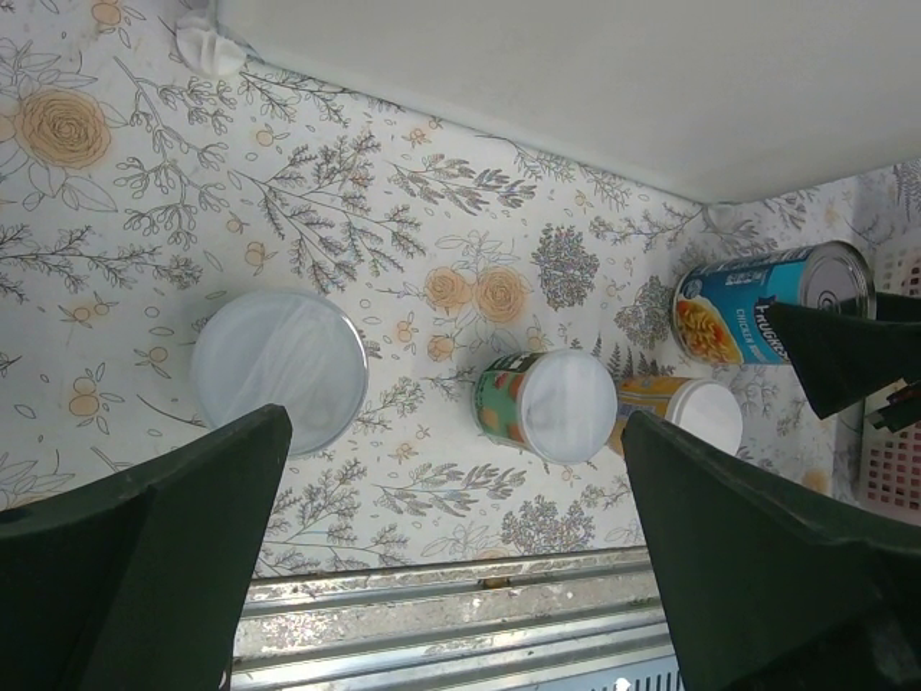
Q1. How far apart sideways are the gripper tips and the can at x=721, y=327, and in what direction? Measure in inches. Number only. Use signs: + is right.
A1. +7.6

Q2. At what distance from the camera does the can at x=721, y=327 appear? Measure in inches. Number only.
A2. 16.0

